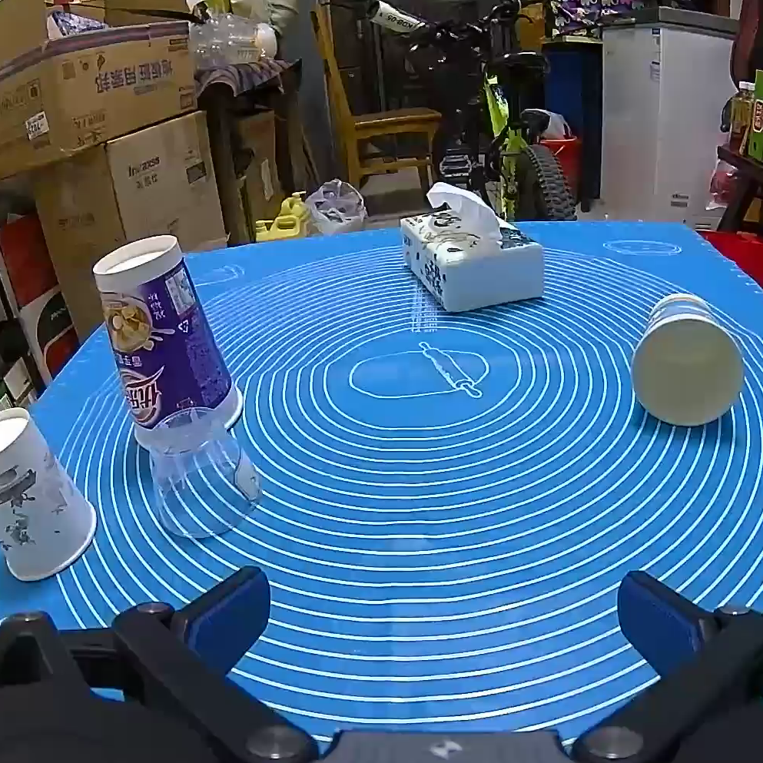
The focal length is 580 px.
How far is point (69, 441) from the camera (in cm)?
35.6
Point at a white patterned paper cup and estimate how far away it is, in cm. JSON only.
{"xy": [24, 499], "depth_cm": 23.6}
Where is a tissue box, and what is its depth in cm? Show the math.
Location: (470, 260)
Endpoints: (436, 302), (502, 219)
Size in the image = √((502 − 436)² + (302 − 219)²) = 106 px
Real size ≈ 8.8 cm
Depth = focal length × real size ÷ size in the image = 580 × 8.8 ÷ 106 = 48.2 cm
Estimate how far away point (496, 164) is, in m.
1.181
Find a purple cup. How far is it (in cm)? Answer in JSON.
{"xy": [162, 336], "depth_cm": 30.0}
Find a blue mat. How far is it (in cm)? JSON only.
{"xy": [446, 520], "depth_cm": 28.4}
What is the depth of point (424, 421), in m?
0.351
